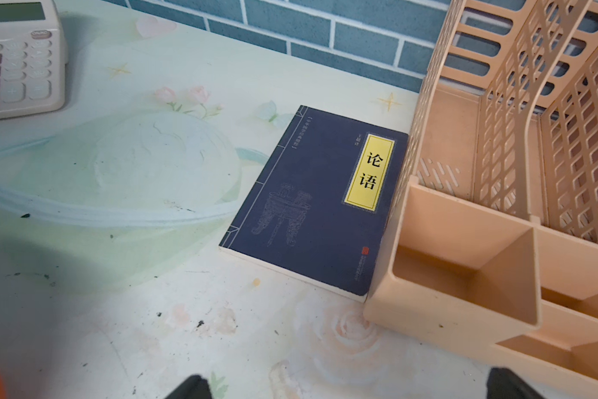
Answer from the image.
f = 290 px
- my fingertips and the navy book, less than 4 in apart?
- No
